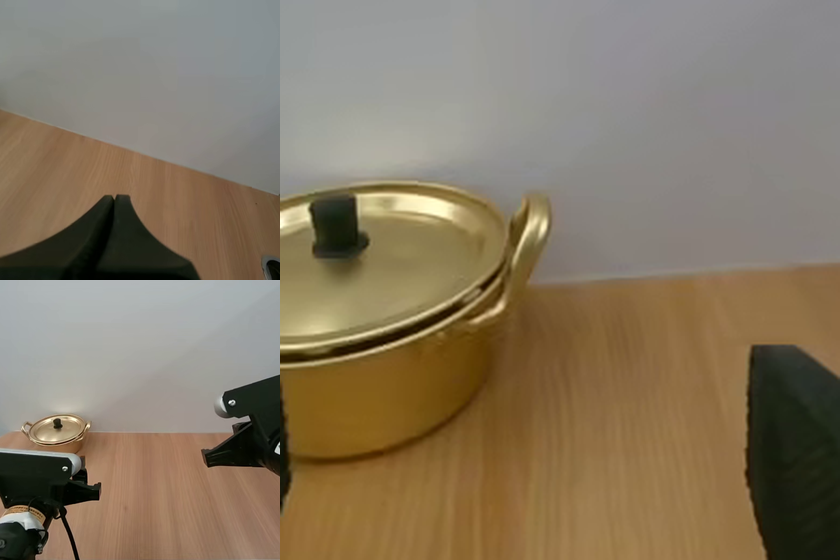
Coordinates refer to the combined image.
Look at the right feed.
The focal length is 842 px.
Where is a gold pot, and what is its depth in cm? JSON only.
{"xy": [341, 354], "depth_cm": 34.4}
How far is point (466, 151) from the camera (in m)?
0.49
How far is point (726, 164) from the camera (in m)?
0.50
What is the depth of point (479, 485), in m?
0.36
